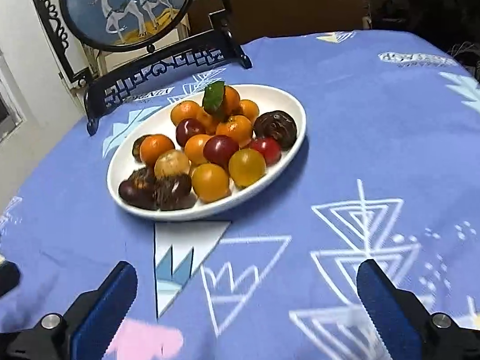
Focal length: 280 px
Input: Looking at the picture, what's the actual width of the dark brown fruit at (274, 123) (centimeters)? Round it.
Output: 3
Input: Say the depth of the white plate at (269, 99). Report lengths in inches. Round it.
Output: 15
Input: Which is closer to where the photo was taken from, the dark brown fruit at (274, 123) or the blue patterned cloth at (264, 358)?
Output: blue patterned cloth
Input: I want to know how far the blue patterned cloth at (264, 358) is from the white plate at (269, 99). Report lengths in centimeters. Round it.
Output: 32
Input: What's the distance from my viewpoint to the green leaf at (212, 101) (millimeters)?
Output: 308
